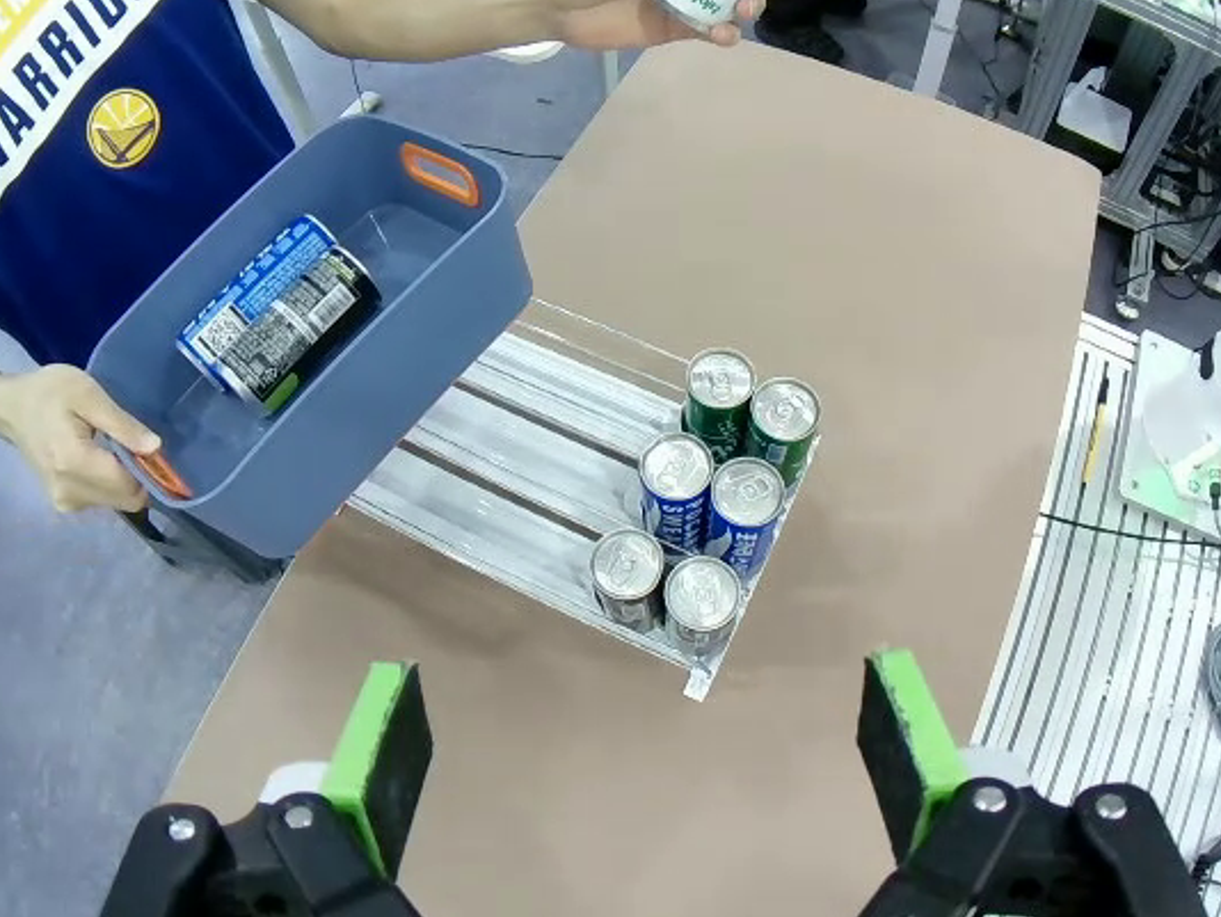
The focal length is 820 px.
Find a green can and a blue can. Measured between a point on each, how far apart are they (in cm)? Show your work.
Green can: pixel (787, 408), depth ~ 58.8 cm
Blue can: pixel (675, 467), depth ~ 57.1 cm
Difference across the image ~ 9.1 cm
Depth difference = 58.8 - 57.1 = 1.7 cm
Distance = sqrt(difference across the image**2 + depth difference**2) = sqrt(9.1**2 + 1.7**2) = 9.3 cm
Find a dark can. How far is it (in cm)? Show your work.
Location: (721, 376)
Edges: (687, 404), (748, 408)
Apparent size = sqrt((748 - 687)**2 + (408 - 404)**2) = 61 px
Real size ~ 4.5 cm
Depth = focal length * real size / apparent size = 820 * 4.5 / 61 = 60.5 cm
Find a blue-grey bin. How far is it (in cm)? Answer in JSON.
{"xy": [451, 202], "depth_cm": 55.0}
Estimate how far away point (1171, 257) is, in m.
1.893
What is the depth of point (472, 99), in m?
2.223
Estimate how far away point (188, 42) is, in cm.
53.7
